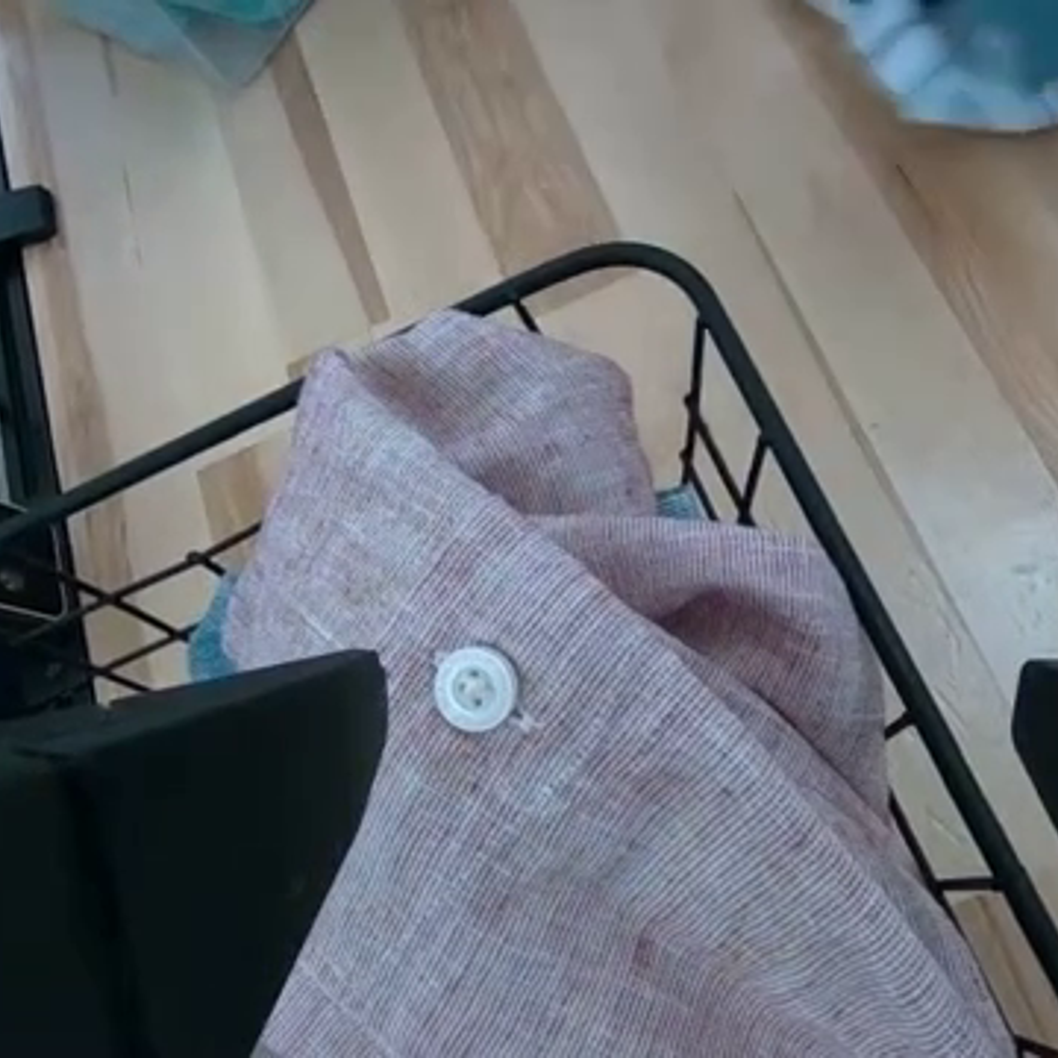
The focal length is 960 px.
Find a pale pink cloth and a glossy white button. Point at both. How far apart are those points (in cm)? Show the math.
Pale pink cloth: pixel (624, 891), depth ≈ 14.9 cm
Glossy white button: pixel (474, 680), depth ≈ 14.6 cm
Offset in the image plane ≈ 4.1 cm
Depth offset = 14.9 - 14.6 = 0.3 cm
Straight-line distance = √(offset in the image plane² + depth offset²) = √(4.1² + 0.3²) = 4.1 cm
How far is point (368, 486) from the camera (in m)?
0.16
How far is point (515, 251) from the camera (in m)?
0.36
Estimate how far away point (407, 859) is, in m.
0.15
